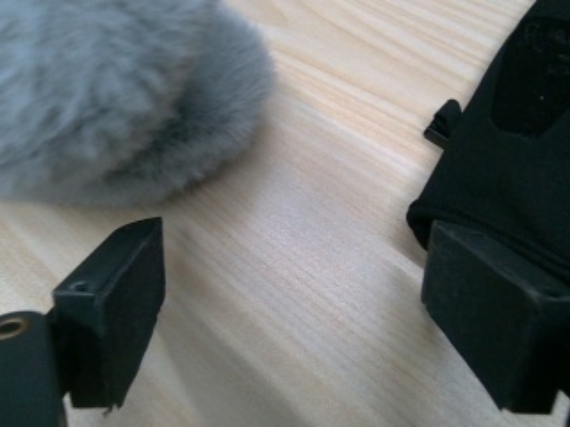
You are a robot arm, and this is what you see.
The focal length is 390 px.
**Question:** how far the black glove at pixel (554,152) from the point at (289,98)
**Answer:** About 8.8 cm.

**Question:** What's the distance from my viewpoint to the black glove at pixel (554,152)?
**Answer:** The depth is 12.7 cm.

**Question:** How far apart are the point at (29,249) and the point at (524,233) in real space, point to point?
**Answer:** Around 14.5 cm.

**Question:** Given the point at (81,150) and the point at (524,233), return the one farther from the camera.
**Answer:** I think the point at (524,233).

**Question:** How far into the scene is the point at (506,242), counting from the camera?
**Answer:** Around 10.6 cm.

